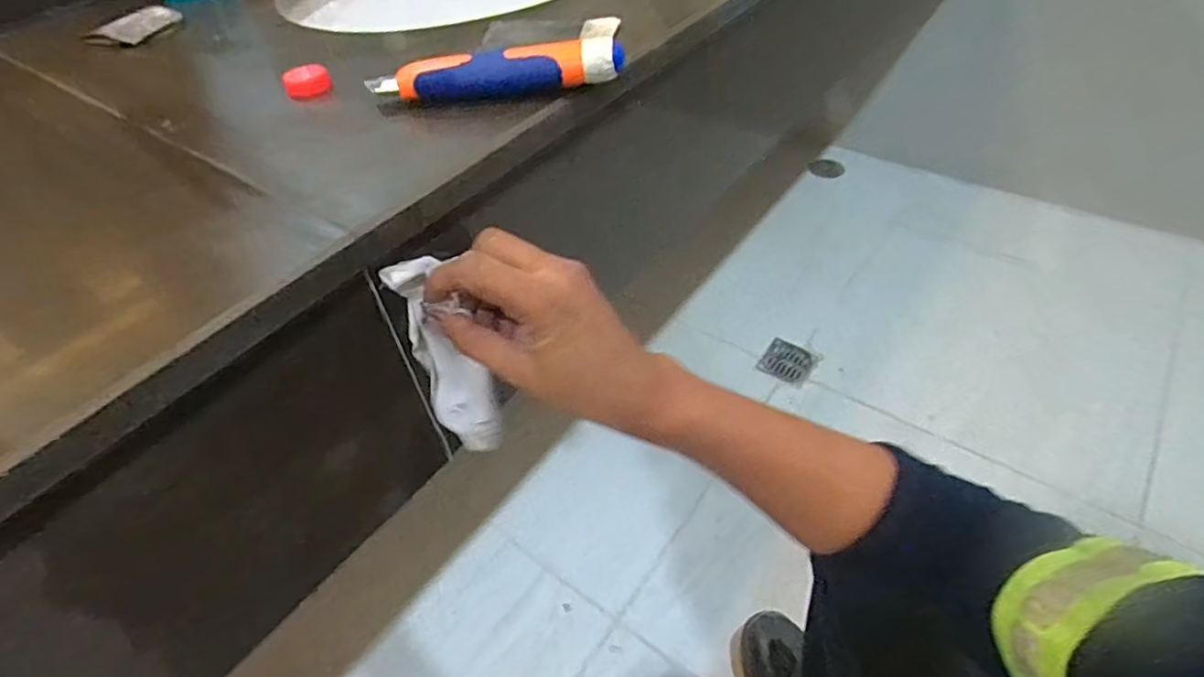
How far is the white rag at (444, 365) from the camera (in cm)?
37.6
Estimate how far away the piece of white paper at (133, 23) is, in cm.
52.5
